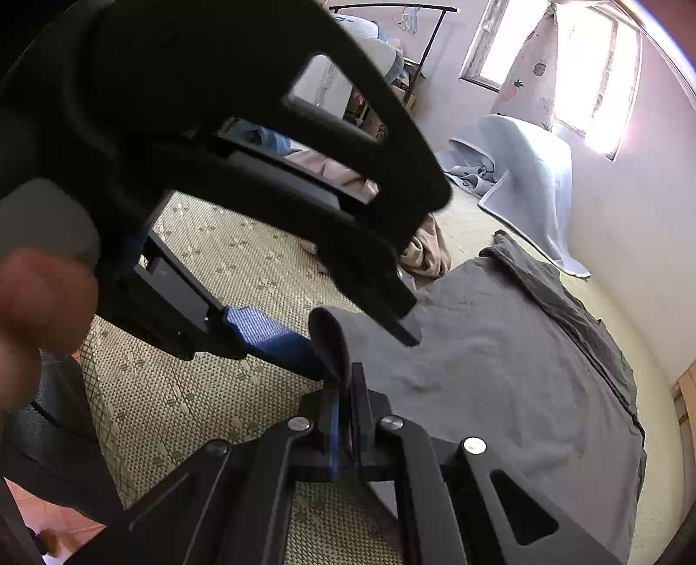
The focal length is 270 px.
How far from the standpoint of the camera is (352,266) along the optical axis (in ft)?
0.238

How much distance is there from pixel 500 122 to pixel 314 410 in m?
1.214

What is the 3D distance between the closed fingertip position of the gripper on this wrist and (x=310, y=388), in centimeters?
3.1

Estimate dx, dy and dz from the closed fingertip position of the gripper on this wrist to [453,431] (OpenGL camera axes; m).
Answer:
(0.068, -0.046, -0.016)

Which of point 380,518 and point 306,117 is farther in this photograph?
point 380,518

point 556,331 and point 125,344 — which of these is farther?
point 556,331

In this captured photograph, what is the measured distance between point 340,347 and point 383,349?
0.076 m

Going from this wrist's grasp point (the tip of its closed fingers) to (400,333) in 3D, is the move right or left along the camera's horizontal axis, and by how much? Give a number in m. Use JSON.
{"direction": "right", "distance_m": 0.020}

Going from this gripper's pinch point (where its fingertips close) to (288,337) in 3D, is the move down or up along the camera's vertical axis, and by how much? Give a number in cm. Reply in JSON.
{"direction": "up", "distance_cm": 2.2}

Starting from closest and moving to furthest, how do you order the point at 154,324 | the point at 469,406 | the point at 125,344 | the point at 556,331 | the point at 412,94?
the point at 154,324 → the point at 125,344 → the point at 469,406 → the point at 556,331 → the point at 412,94

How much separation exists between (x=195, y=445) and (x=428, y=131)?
5.566ft

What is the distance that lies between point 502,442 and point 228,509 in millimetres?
176

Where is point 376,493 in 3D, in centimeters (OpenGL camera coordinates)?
(1.6, -9.7, -10.9)

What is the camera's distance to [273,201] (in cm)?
5.4

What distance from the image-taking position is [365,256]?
0.228 ft

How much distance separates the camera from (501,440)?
0.146 meters

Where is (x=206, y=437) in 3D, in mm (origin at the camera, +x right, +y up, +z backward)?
(-69, -69, -110)

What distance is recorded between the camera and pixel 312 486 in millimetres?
109

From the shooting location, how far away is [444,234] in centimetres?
39.9

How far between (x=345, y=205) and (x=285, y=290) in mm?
144

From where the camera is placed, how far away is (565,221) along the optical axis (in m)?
0.769

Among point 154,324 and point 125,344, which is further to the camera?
point 125,344

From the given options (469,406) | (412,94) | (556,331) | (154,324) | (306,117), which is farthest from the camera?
(412,94)

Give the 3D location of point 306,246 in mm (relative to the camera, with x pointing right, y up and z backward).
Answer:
(-35, 51, -249)

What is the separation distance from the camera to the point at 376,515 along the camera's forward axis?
103mm

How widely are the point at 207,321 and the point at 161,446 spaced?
79 mm

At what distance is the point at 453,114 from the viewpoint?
1.155 meters
